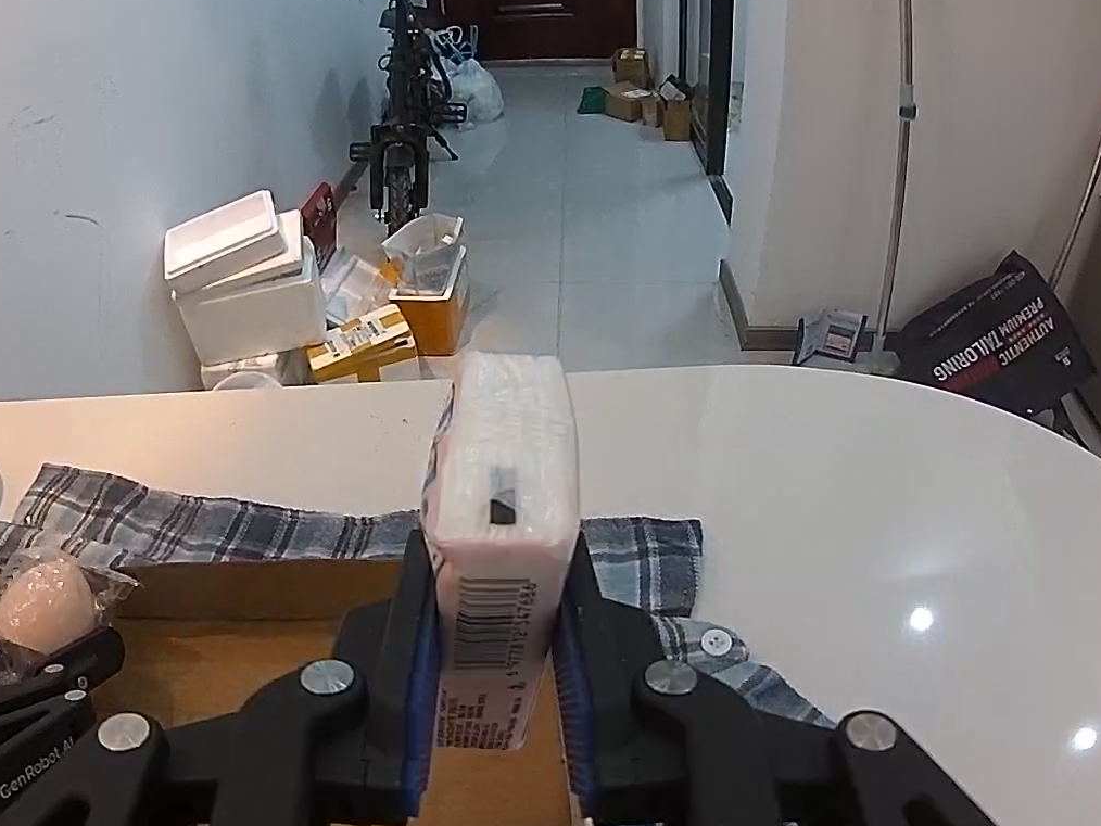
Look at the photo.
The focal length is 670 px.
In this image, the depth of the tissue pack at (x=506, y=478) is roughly 9 cm.
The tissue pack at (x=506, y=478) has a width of 2 cm.
